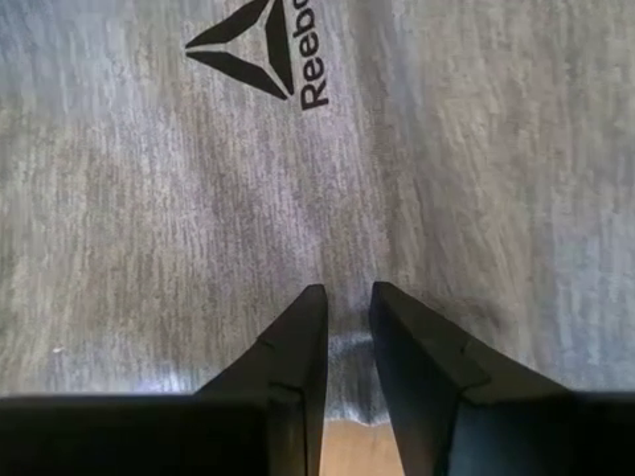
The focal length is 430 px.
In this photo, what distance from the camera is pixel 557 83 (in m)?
0.103

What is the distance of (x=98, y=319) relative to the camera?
0.101 metres

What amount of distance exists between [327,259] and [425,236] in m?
0.024

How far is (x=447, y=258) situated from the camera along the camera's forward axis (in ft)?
0.338

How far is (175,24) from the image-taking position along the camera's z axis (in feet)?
0.361

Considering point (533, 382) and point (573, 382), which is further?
point (573, 382)

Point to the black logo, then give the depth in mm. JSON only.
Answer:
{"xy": [262, 46], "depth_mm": 109}

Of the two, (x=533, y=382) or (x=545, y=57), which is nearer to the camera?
(x=533, y=382)

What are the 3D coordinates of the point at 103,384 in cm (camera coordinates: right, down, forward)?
(-5.0, 3.4, 10.0)

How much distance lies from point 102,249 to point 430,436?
0.282 ft

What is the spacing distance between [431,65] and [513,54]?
19 millimetres

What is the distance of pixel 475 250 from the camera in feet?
0.336

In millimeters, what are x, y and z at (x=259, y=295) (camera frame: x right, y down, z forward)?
(-14, 14, 103)

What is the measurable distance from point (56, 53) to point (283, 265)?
3.20 inches

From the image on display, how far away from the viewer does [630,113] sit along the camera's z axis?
3.99 inches

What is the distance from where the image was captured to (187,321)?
4.09 inches

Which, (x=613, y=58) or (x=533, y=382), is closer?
(x=533, y=382)

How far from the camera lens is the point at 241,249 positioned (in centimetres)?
10.3
